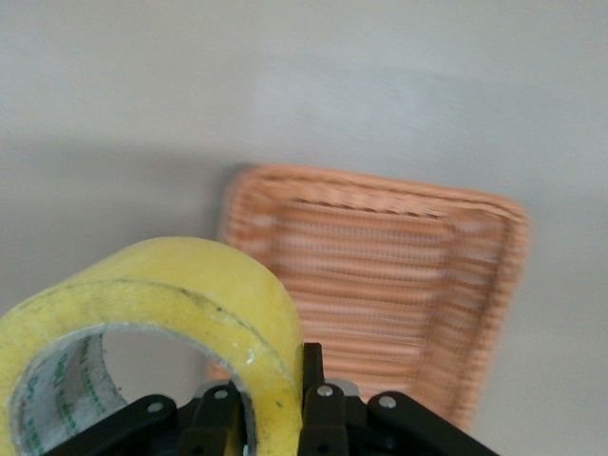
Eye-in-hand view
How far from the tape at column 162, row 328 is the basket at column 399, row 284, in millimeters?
279 mm

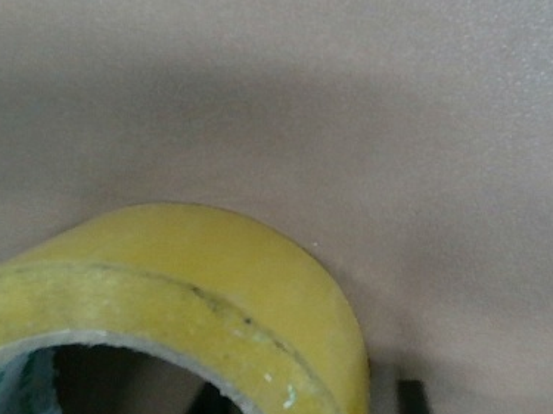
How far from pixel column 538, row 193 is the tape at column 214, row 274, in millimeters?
79 mm

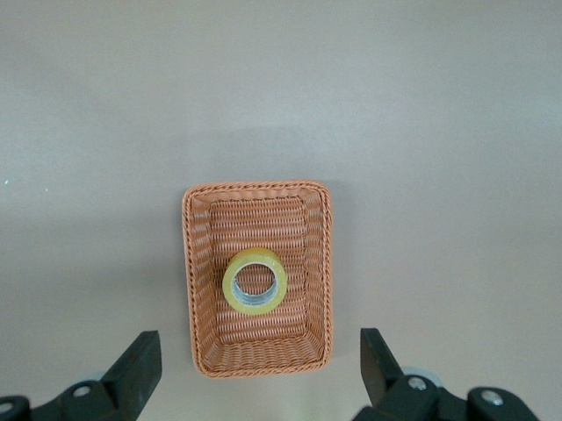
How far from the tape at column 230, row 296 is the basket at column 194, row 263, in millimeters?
85 mm

